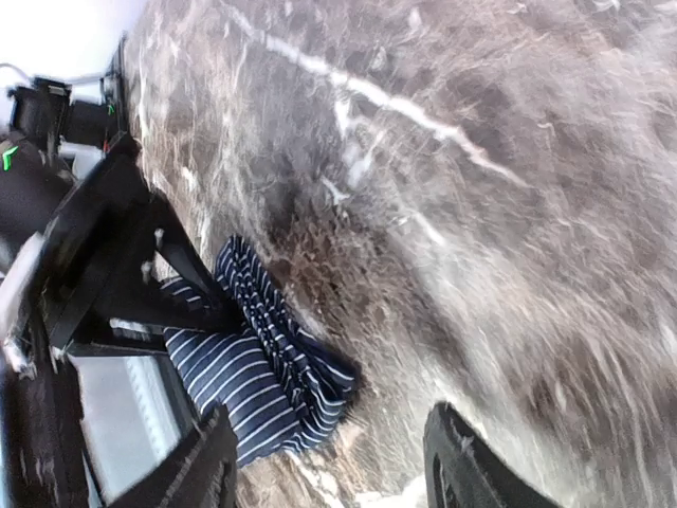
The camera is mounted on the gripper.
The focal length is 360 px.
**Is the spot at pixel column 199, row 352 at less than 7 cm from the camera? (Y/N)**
N

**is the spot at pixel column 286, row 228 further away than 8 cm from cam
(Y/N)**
Y

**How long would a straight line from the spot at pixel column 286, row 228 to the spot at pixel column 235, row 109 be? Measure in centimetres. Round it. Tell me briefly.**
Around 9 cm.

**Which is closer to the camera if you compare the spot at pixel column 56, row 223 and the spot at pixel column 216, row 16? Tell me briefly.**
The spot at pixel column 56, row 223 is nearer.

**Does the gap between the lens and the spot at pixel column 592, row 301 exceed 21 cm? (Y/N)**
N

